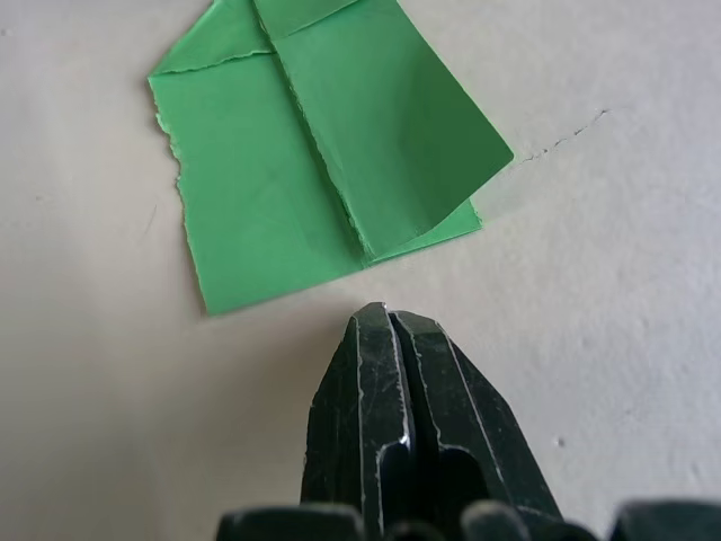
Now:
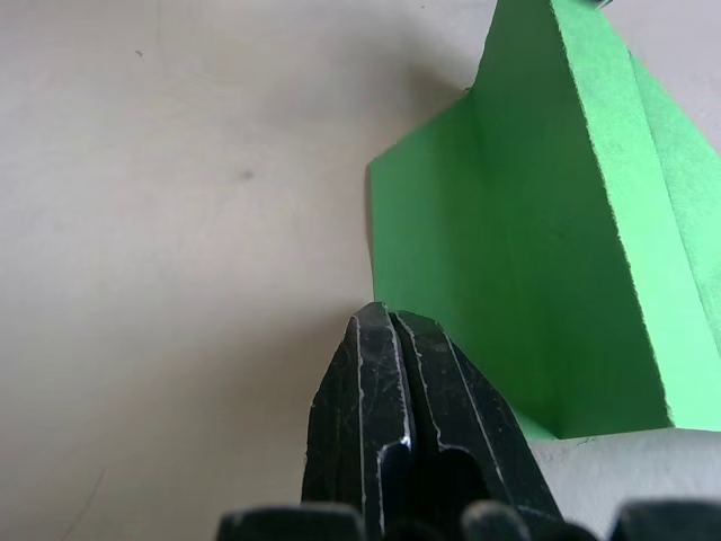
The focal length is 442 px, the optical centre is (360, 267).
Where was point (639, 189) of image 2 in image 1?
out of view
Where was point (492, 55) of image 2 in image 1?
out of view
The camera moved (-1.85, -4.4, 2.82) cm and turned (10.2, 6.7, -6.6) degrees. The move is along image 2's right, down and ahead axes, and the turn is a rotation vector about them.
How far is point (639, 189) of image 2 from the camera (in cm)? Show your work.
Same point in image 1: out of view, so can't triangulate
Estimated depth ~ 9.2 cm
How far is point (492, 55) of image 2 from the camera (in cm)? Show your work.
Same point in image 1: out of view, so can't triangulate
Estimated depth ~ 13.2 cm
